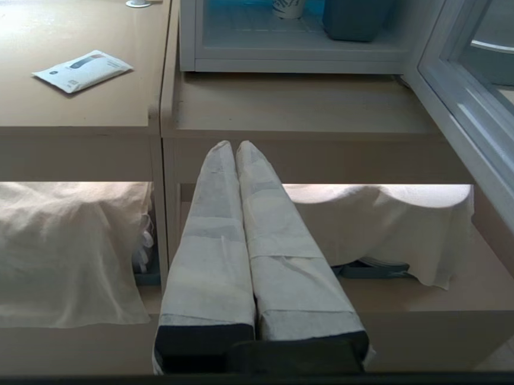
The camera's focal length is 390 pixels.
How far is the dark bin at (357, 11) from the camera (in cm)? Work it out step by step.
True size ≈ 9.0 cm
Edges: (325, 6), (387, 17)
Size in pixels = √((387 − 325)² + (17 − 6)²) = 63 px
Distance = focal length × true size / size in pixels = 390 × 9.0 / 63 = 55.7 cm
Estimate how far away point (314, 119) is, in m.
0.534
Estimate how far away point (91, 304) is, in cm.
83.4
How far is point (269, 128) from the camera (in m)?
0.517
